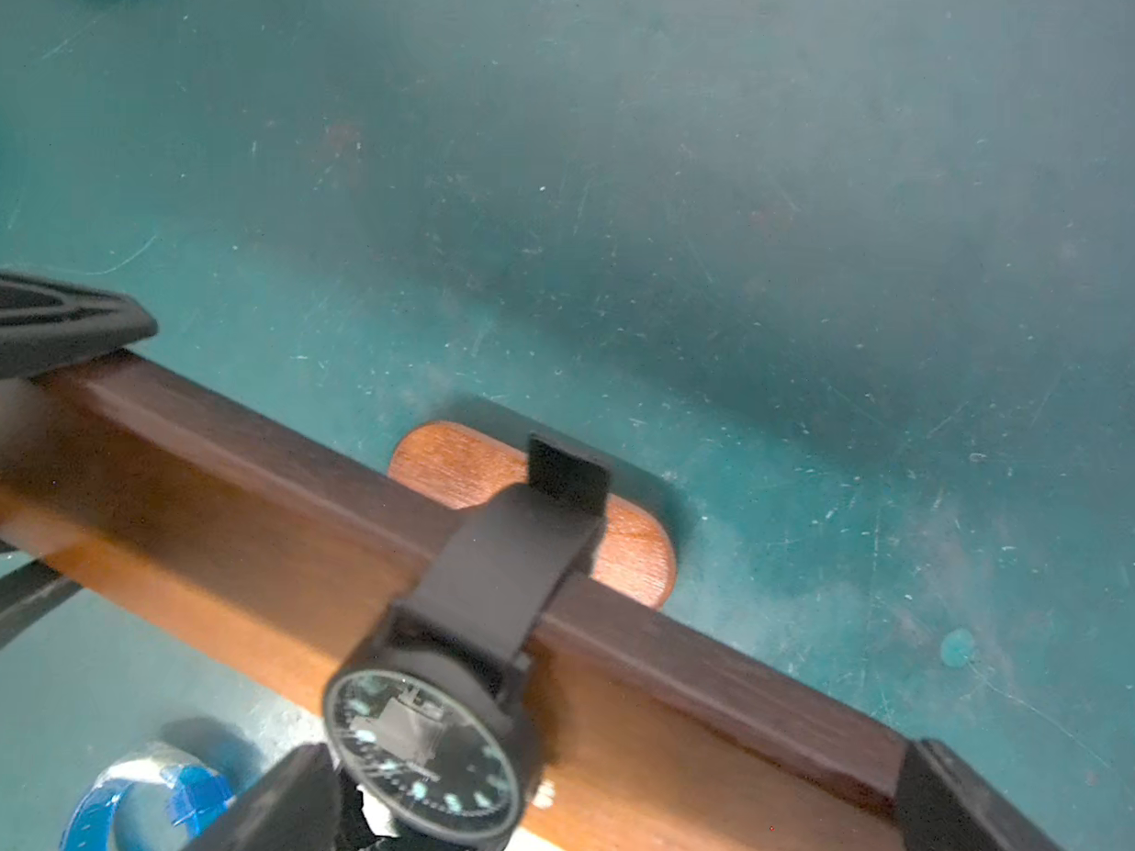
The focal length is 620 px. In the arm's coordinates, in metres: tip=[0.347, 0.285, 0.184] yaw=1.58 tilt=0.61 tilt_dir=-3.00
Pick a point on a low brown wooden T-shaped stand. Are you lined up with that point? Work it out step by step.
Low brown wooden T-shaped stand: pixel (721, 778)
Going straight down, the gripper lands at: (619, 754)
Gap right in the image ≈ 0.017 m
Gap up in the image ≈ -0.002 m
Image right, in the arm's axes = (cos(yaw), sin(yaw)) = (cos(1.58), sin(1.58)) = (-0.009, 1.000)
Image up, in the arm's axes = (-sin(yaw), cos(yaw)) = (-1.000, -0.009)
Move = gap right · image right + gap up · image up = 0.017 · (-0.009, 1.000) + (-0.002) · (-1.000, -0.009) = (0.002, 0.017) m
Goal = tip + move = (0.347, 0.285) + (0.002, 0.017) = (0.349, 0.302) m
Distance to move = √(0.002² + 0.017²) = 0.017 m
Lined up (within 0.02 m)? 0.017 < 0.02, so yes
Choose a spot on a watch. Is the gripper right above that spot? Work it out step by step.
Watch: pixel (433, 735)
Going straight down, the gripper lands at: (619, 754)
Gap right in the image ≈ -0.031 m
Gap up in the image ≈ 0.004 m
Image right, in the arm's axes = (cos(yaw), sin(yaw)) = (cos(1.58), sin(1.58)) = (-0.009, 1.000)
Image up, in the arm's axes = (-sin(yaw), cos(yaw)) = (-1.000, -0.009)
Move = gap right · image right + gap up · image up = -0.031 · (-0.009, 1.000) + 0.004 · (-1.000, -0.009) = (-0.004, -0.031) m
Goal = tip + move = (0.347, 0.285) + (-0.004, -0.031) = (0.343, 0.254) m
Distance to move = √((-0.004)² + (-0.031)²) = 0.031 m
Lined up (within 0.02 m)? 0.031 ≥ 0.02, so no
